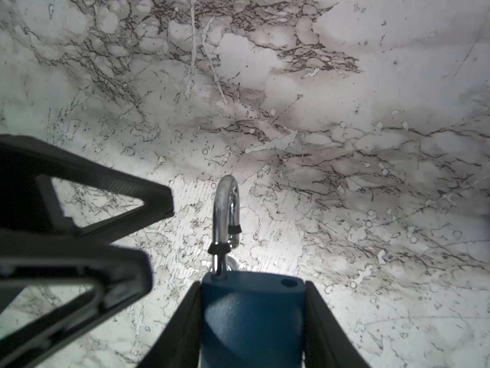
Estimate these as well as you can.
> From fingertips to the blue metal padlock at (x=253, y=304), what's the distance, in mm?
around 13 mm
